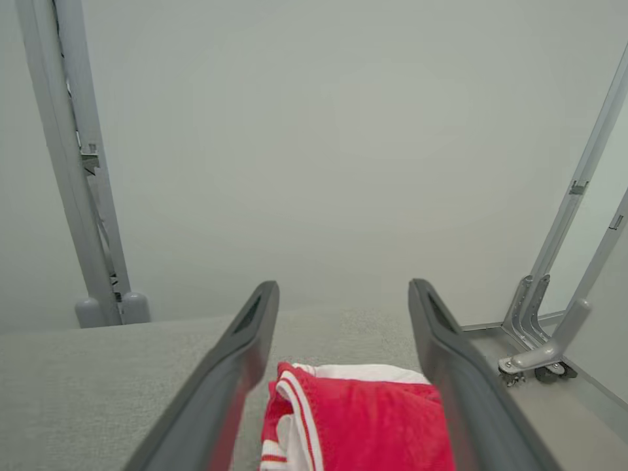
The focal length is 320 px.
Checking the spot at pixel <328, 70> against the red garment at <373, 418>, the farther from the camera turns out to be the spot at pixel <328, 70>.
